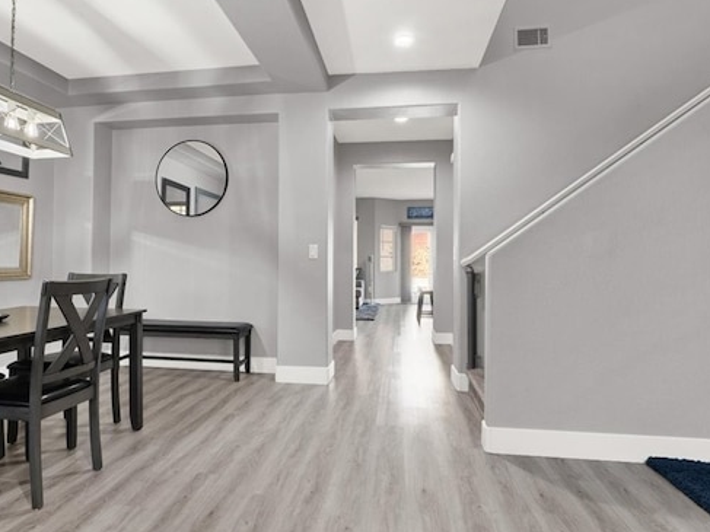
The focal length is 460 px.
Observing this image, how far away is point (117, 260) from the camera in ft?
16.2

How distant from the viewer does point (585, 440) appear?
111 inches

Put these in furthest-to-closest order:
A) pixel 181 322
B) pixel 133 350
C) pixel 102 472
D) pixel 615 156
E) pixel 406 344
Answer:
pixel 406 344 > pixel 181 322 > pixel 615 156 > pixel 133 350 > pixel 102 472

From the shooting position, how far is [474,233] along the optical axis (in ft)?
13.6

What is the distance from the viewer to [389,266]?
42.4 feet

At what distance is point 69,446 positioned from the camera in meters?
2.67

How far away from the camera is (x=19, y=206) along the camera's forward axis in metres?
4.25

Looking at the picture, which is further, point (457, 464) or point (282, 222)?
point (282, 222)

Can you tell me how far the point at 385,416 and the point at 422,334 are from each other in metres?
4.10

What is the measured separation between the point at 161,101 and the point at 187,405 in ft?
9.76

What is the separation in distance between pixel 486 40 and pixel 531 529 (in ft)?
10.7

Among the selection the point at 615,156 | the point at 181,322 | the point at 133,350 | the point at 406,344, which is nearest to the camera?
the point at 133,350

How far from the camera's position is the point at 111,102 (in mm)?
4536

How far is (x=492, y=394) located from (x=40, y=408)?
7.90 feet

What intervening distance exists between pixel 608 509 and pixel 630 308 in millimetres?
1111

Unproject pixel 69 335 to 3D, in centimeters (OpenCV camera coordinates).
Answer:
(-164, 40, 256)

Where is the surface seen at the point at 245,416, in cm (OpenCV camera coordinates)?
(-82, 111, 341)

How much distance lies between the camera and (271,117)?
4572mm

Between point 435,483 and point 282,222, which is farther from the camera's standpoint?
point 282,222

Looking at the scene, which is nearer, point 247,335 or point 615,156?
point 615,156

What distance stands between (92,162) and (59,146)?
187 centimetres

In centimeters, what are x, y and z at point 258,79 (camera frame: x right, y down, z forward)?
(-87, -167, 407)

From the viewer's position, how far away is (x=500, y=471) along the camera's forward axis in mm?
2621
